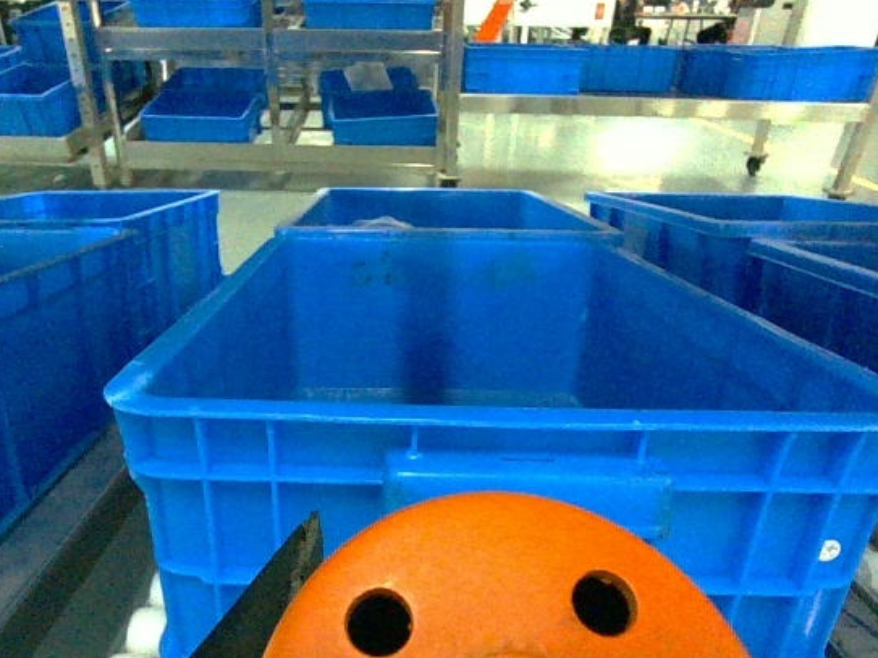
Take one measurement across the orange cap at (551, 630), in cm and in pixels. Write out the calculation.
Real span ~ 4.8 cm
Opposite edges: (274, 630), (733, 630)
Span in the image = 733 - 274 = 459 px
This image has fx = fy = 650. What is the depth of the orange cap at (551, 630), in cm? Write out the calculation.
Distance = focal length * real span / span in the image = 650 * 4.8 / 459 = 6.8 cm
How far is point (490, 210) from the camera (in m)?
1.061
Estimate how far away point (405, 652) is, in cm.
6.4
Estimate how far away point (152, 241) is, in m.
0.773
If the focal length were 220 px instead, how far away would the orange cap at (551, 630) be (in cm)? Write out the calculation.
Distance = focal length * real span / span in the image = 220 * 4.8 / 459 = 2.3 cm
